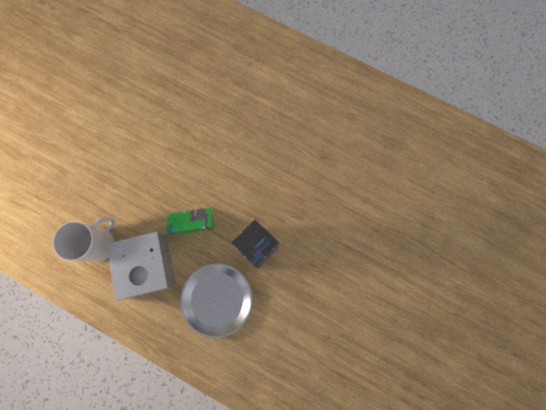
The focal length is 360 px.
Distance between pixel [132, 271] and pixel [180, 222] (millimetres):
144
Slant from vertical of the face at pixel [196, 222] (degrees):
50
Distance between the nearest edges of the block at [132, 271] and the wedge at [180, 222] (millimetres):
9
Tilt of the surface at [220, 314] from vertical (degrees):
90
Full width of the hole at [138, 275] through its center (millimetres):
40
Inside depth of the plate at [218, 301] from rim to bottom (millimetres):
11
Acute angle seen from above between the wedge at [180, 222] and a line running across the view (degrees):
8
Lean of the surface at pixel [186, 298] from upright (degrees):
59
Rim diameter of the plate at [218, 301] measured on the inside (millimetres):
152
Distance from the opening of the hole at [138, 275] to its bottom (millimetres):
21
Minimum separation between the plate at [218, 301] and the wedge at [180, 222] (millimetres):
81
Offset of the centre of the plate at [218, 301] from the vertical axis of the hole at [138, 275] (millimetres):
165
